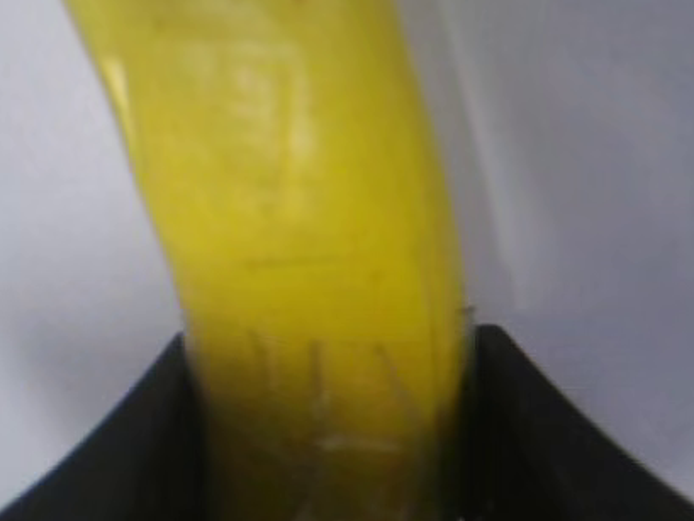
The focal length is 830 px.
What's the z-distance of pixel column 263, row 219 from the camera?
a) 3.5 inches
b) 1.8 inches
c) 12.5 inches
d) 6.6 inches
a) 3.5 inches
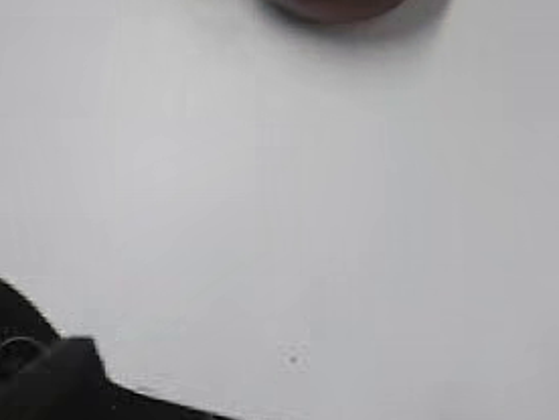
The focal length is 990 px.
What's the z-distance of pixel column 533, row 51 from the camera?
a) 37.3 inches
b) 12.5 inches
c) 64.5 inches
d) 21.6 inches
b) 12.5 inches
